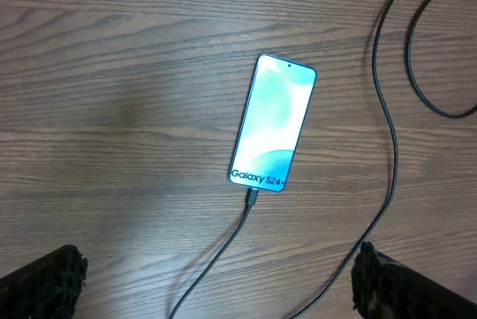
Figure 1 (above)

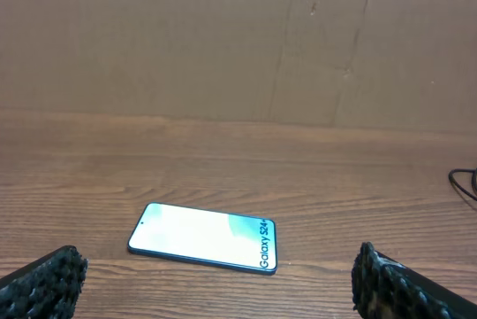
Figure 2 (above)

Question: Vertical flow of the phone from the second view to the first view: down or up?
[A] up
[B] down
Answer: [A]

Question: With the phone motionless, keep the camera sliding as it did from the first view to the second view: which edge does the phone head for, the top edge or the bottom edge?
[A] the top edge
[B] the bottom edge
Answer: [B]

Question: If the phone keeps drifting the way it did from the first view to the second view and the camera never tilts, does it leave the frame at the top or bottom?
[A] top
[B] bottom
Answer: [B]

